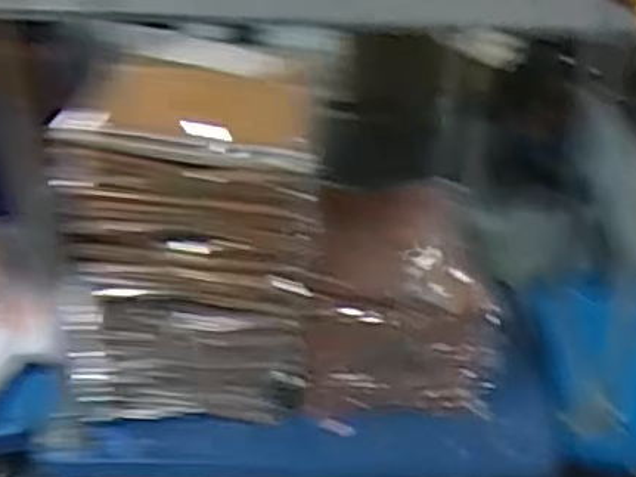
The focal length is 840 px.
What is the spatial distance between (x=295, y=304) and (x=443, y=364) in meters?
0.280

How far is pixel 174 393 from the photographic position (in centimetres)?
131.9

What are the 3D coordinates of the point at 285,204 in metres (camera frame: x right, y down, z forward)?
(-0.043, -0.044, 1.150)

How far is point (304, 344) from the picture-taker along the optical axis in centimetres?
127.7

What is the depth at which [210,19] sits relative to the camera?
159.9 centimetres

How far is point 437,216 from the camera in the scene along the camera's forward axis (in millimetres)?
1566

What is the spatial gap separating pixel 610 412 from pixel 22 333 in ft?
3.287

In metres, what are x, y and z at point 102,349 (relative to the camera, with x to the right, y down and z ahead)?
(-0.317, 0.165, 1.266)

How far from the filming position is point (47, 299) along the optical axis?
1.463m

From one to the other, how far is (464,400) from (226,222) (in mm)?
520

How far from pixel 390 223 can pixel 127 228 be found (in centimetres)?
51.1

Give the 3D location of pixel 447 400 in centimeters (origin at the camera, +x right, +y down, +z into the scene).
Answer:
(21.8, 27.3, 138.6)

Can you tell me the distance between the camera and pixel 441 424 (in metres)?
1.389

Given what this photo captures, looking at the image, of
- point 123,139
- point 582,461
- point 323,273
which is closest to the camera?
point 123,139

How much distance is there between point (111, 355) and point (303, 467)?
343mm

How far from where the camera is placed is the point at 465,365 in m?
1.348

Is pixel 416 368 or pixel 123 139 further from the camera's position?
pixel 416 368

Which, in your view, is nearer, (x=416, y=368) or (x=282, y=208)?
(x=282, y=208)

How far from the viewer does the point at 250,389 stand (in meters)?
1.325

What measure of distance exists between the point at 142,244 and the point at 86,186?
11.6cm

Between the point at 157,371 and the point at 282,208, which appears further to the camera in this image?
the point at 157,371

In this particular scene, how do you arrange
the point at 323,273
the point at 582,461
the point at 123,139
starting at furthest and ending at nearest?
the point at 582,461
the point at 323,273
the point at 123,139

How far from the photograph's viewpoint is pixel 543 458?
1.371 m
